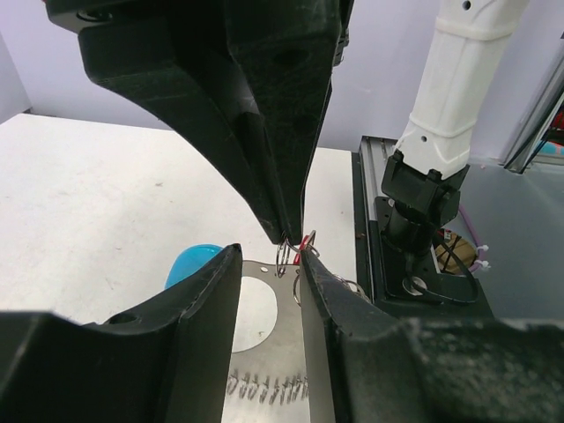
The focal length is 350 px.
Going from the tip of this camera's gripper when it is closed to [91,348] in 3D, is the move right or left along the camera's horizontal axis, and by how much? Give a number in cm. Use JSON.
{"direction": "left", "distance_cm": 1.7}

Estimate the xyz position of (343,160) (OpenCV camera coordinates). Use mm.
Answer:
(120, -104, 659)

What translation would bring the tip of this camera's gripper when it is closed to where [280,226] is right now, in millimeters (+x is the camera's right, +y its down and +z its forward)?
(5, -12, 8)

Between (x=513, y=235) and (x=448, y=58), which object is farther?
(x=513, y=235)

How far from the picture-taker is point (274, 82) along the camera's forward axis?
0.083 meters

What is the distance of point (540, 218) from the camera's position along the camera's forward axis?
22.16 inches

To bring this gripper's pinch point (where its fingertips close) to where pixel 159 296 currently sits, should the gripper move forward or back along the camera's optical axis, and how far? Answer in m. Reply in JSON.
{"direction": "back", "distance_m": 0.059}

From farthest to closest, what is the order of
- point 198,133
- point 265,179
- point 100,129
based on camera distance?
1. point 100,129
2. point 265,179
3. point 198,133

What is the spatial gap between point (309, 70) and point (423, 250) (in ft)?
1.424

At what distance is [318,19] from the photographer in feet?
0.216

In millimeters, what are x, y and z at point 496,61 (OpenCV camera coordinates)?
(189, -135, 299)

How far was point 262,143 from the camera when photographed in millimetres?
130

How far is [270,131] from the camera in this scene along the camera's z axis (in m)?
0.106

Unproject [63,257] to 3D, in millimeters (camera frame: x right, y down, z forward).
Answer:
(-277, 54, 439)

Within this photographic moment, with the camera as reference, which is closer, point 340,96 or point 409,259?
point 409,259

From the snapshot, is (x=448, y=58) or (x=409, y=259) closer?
(x=448, y=58)

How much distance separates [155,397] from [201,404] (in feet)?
0.087

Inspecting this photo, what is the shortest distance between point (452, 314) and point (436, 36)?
0.301 m

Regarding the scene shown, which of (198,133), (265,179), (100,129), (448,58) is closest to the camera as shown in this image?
(198,133)

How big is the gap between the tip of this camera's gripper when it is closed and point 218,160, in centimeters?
4.9

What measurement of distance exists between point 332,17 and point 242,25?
17mm

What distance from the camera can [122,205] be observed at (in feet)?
1.712

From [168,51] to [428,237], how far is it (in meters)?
0.440

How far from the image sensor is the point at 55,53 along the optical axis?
688 mm

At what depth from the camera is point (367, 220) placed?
531 mm

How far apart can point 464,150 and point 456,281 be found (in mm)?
177

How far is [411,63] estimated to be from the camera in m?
0.614
